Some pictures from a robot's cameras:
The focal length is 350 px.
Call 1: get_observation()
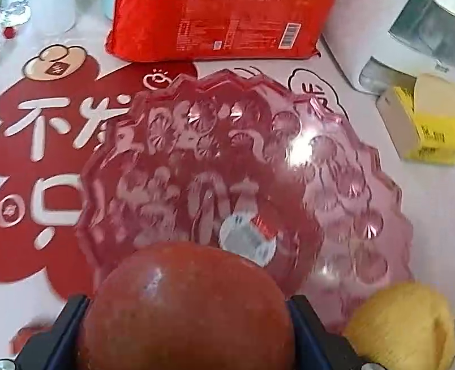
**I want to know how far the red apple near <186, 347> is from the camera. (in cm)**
7.3

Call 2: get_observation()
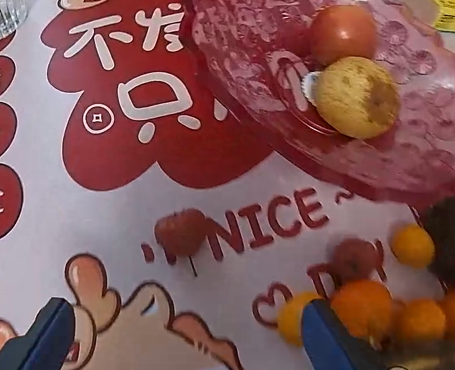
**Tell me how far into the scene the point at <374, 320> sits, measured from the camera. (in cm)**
19.0

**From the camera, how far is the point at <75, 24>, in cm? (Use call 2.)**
31.0

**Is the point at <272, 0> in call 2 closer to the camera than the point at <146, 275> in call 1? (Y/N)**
N.

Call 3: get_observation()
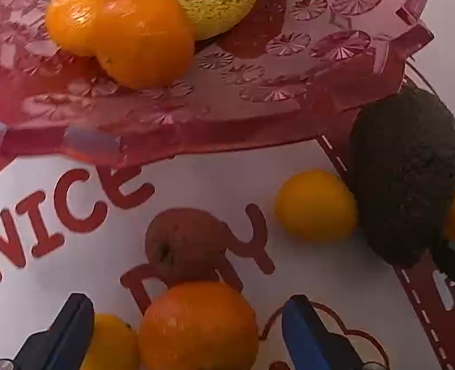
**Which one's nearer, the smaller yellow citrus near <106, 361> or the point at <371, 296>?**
smaller yellow citrus near <106, 361>

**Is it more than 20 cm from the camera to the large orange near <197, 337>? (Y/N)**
N.

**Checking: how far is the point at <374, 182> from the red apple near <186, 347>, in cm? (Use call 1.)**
28.5

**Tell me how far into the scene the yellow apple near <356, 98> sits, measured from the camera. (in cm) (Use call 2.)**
24.5

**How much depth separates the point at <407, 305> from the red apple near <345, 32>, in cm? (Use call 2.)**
5.9

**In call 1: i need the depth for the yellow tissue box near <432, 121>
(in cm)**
41.9

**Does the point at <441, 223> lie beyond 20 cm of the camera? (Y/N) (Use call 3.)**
N.

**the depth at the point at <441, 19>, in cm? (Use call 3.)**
23.2

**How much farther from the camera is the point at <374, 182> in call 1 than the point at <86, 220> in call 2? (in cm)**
8.7

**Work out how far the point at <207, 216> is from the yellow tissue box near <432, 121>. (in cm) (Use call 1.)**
34.5

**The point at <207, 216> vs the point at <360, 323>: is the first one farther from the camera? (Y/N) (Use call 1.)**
Y.

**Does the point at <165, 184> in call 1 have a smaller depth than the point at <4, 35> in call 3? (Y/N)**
N.

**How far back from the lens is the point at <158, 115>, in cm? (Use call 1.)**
29.3

